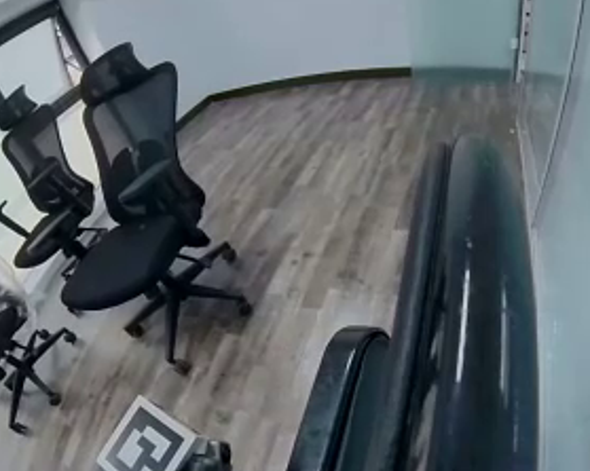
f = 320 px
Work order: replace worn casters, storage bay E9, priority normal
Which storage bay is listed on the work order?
The work order lists storage bay E9.

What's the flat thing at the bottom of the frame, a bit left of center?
It's a white square with a black and white fiducial-style marker pattern on it.

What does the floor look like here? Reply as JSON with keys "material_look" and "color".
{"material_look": "wood planks", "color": "grey-brown"}

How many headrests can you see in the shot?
Two headrests.

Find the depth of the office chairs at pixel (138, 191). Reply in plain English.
3.0 feet, roughly.

